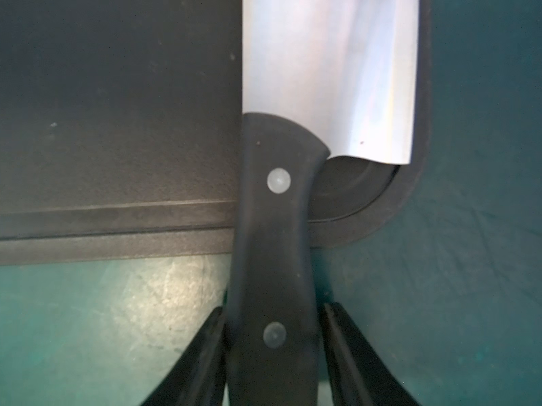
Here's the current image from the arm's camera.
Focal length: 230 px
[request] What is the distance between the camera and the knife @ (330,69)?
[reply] The camera is 88 millimeters from the knife @ (330,69).
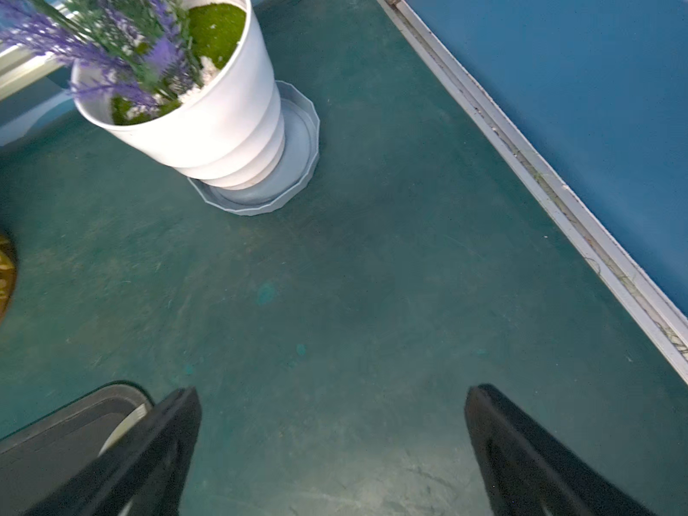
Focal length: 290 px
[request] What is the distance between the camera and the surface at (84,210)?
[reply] The camera is 297 millimeters from the surface at (84,210).
